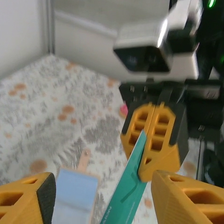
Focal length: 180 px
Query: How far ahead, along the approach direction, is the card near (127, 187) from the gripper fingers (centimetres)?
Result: 3.3 centimetres.
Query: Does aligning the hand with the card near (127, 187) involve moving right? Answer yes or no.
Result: Yes.
